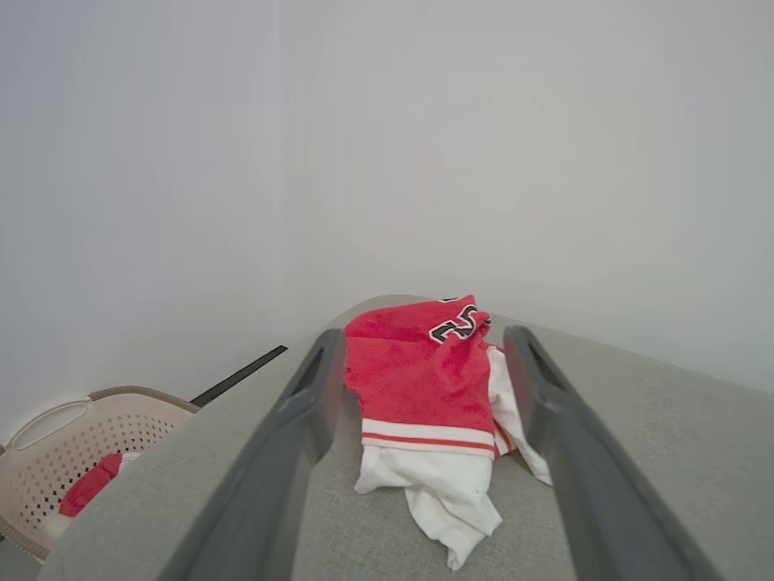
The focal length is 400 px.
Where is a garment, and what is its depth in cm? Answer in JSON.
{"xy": [426, 372], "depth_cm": 27.4}
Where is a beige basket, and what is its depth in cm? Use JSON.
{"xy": [122, 420], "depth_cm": 64.5}
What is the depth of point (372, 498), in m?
0.268
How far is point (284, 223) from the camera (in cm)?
81.9
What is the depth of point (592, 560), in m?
0.059
